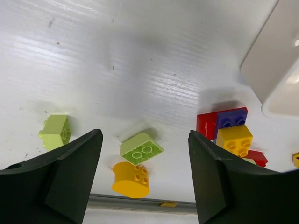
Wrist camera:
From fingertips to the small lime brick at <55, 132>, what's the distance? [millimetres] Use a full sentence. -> The small lime brick at <55, 132> sits 102 millimetres from the gripper's fingertips.
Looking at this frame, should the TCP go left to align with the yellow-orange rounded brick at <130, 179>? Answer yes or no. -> yes
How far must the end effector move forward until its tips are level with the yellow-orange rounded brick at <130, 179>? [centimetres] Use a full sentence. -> Along the gripper's pointing direction, the yellow-orange rounded brick at <130, 179> lies ahead of the fingertips by 1.0 centimetres.
